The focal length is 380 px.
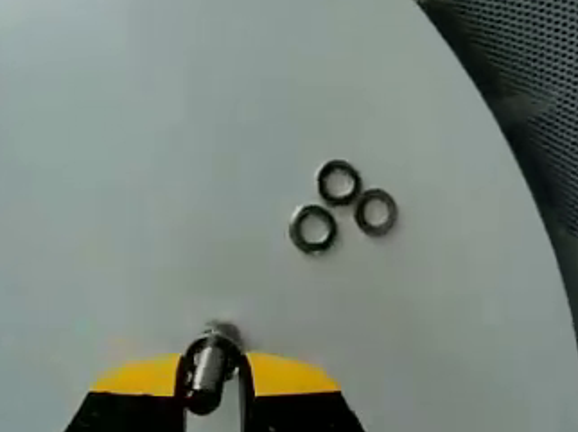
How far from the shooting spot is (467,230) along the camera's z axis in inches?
6.27

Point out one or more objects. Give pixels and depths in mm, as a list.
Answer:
- stud (210, 361): 112 mm

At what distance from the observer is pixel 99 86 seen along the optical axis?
148 mm

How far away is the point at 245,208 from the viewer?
152mm

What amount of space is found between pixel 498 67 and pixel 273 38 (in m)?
0.118

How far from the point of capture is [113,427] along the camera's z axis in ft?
0.217

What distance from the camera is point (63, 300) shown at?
144 millimetres

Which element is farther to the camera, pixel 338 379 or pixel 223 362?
pixel 338 379

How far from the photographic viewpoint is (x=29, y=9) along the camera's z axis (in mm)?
145

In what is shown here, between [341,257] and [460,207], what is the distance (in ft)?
0.195

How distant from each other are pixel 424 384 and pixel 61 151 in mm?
197

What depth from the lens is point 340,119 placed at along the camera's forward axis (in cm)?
15.6

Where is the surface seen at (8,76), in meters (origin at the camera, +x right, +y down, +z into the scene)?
(-0.139, -0.071, 0.144)

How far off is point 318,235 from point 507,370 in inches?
4.94

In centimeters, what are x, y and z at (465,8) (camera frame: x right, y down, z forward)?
(10.0, -10.4, 16.3)

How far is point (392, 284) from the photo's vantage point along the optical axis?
0.156 metres

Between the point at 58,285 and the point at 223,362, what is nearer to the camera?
the point at 223,362
